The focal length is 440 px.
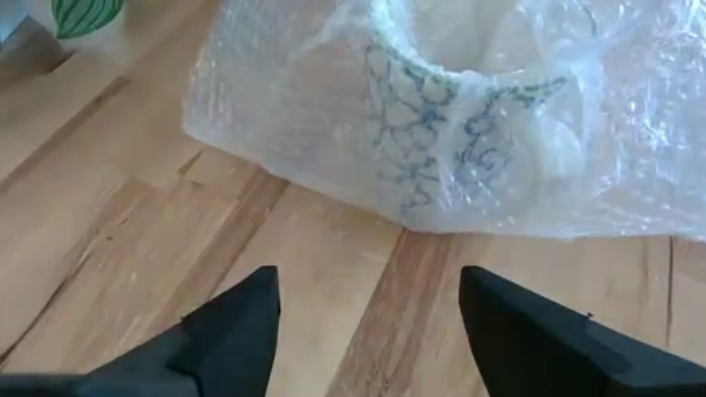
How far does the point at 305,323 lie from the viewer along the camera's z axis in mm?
202

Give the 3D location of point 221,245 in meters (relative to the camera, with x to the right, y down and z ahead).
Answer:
(-0.069, 0.025, 0.224)

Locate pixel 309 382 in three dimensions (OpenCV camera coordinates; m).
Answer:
(-0.019, 0.081, 0.187)

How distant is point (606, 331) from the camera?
0.235ft

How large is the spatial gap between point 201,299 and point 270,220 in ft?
0.179

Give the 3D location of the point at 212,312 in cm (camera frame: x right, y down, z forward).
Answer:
(-2.5, 2.1, 7.7)

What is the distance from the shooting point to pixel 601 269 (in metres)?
0.226

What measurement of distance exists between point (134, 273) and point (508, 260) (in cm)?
19.0

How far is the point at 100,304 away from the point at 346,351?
0.120 metres

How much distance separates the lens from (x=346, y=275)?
8.58 inches

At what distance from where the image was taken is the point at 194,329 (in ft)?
0.229

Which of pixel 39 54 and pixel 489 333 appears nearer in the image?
pixel 489 333

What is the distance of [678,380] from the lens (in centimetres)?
5.7

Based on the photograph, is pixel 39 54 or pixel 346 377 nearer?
pixel 346 377

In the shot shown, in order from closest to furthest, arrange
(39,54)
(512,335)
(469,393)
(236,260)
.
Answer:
(512,335) → (469,393) → (236,260) → (39,54)

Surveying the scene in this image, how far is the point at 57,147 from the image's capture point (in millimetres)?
256

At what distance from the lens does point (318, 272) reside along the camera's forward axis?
218mm

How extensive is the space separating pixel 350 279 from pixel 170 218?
0.103 metres

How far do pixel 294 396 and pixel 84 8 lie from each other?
0.905 feet

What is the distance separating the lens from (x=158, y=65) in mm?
303

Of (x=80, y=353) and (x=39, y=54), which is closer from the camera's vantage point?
(x=80, y=353)

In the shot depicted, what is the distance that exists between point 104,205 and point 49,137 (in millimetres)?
69

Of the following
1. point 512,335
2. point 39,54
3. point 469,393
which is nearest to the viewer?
point 512,335
